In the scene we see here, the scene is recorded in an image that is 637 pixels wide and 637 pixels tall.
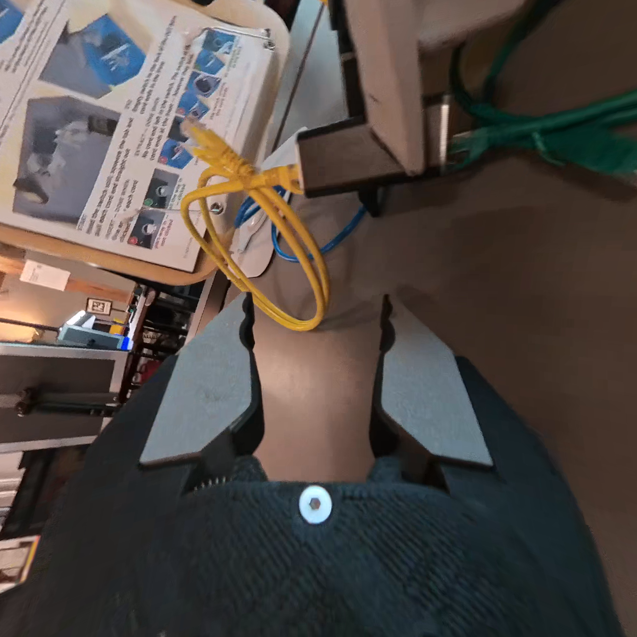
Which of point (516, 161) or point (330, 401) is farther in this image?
point (330, 401)

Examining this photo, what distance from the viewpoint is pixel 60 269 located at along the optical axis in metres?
3.76

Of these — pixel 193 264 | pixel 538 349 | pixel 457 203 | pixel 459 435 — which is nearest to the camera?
pixel 459 435

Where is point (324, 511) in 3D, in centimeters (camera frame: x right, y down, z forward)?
(0.1, 3.7, 5.1)

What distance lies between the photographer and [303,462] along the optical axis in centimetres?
20.5

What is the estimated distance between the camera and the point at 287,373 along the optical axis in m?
0.25

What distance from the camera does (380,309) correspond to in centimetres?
18.8

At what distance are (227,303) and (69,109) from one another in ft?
0.89

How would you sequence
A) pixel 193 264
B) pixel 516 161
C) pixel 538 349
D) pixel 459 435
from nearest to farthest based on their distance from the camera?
pixel 459 435, pixel 538 349, pixel 516 161, pixel 193 264

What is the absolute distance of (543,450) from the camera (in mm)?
63

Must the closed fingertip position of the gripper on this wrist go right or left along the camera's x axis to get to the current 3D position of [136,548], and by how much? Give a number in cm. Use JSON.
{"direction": "left", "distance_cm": 3.0}

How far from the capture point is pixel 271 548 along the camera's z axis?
0.04 m

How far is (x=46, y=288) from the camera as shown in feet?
13.23

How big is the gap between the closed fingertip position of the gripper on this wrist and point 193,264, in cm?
16.0

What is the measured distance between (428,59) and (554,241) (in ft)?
0.66

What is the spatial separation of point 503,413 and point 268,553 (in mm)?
65

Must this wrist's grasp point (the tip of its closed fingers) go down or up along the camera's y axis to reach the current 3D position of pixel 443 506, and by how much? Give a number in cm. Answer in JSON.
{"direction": "down", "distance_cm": 5.0}

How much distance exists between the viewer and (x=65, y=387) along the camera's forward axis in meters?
0.59

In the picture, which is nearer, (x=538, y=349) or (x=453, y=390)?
(x=453, y=390)

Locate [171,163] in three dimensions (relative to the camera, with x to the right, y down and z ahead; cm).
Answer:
(-14.7, -15.5, 26.7)

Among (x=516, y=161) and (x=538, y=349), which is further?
(x=516, y=161)

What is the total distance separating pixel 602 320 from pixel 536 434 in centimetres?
5.1

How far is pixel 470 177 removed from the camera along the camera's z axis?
16.1 cm

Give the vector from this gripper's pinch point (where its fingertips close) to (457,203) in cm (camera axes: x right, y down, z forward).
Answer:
(8.5, -5.5, 1.1)

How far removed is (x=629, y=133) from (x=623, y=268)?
0.06m

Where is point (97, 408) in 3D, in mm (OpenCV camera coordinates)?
(-498, 203, 601)

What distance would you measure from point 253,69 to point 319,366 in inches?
12.57
